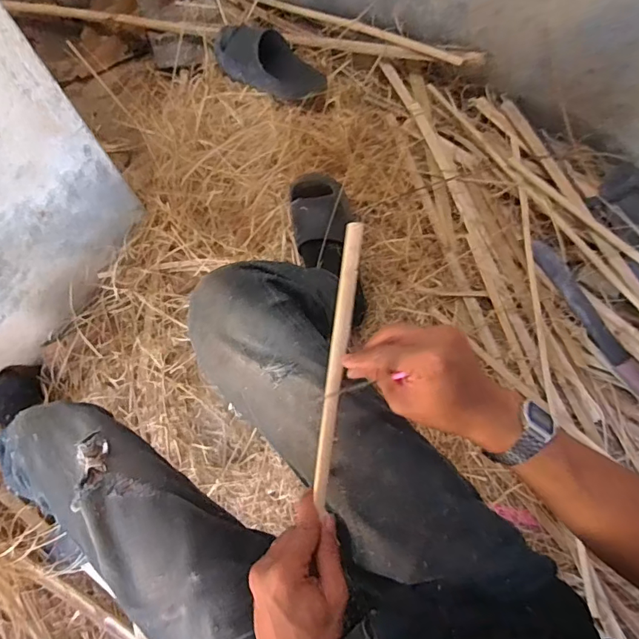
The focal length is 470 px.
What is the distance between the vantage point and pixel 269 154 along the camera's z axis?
3.398 ft

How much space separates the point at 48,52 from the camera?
1.25 m

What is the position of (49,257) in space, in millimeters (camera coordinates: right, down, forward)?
(-482, -111, 820)

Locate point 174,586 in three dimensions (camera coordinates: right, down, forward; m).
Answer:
(-0.142, 0.261, 0.439)

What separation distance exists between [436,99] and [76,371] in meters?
0.94

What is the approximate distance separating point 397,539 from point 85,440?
0.33 metres

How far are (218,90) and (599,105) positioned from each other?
755 mm

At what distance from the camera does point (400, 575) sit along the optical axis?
44.8cm

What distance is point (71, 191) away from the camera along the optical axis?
2.580ft

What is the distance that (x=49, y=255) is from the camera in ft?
2.68

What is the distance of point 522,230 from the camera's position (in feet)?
3.09

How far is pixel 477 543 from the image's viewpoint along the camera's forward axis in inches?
17.62

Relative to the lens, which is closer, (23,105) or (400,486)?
(400,486)

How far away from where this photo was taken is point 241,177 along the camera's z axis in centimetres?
104.5

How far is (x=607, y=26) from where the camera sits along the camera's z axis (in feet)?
2.74

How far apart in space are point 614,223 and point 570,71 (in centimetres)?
29.5

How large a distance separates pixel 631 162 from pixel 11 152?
3.624 feet

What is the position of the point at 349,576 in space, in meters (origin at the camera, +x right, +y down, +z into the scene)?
(0.032, 0.277, 0.491)

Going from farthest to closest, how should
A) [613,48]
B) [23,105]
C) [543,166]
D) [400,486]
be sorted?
[543,166], [613,48], [23,105], [400,486]

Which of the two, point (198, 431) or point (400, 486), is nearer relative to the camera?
point (400, 486)

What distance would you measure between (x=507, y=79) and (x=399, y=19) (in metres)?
0.27

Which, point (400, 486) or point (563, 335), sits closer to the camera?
point (400, 486)

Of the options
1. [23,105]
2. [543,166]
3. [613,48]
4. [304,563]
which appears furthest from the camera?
[543,166]
